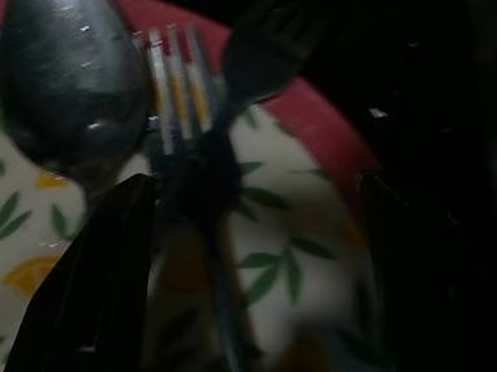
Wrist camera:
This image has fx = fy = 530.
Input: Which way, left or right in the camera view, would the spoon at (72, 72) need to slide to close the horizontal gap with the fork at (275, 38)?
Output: right
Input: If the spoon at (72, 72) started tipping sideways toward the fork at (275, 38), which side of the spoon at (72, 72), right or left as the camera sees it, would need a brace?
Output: right
